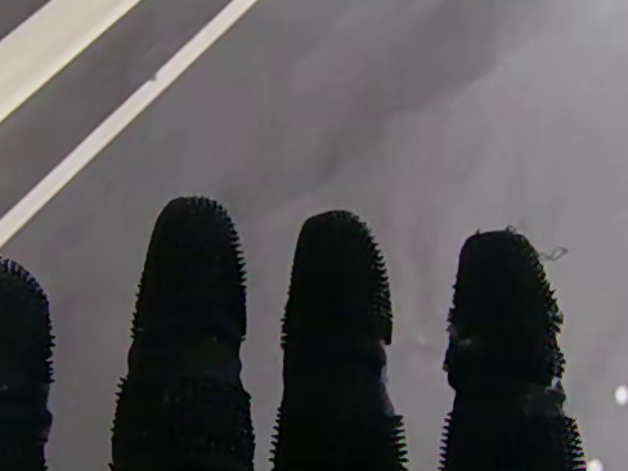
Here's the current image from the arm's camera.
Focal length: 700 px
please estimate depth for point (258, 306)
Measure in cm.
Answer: 57.0
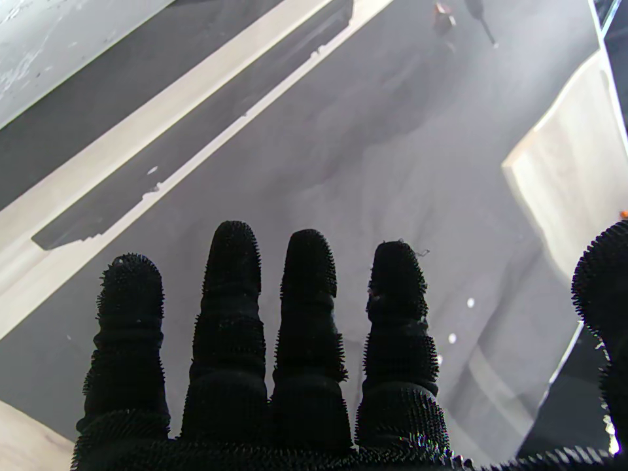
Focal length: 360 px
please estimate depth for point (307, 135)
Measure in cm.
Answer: 57.0
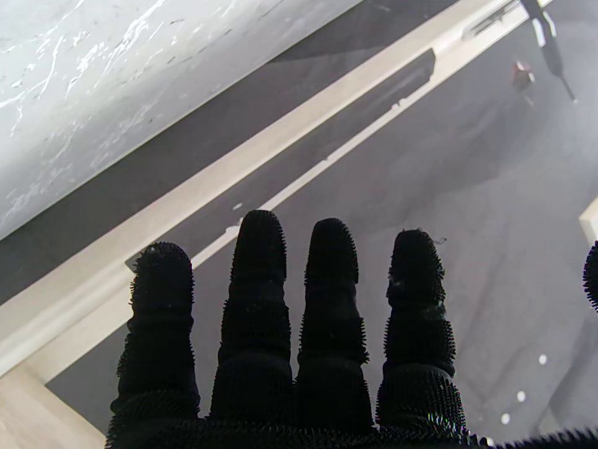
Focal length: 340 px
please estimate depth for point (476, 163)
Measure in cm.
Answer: 61.7
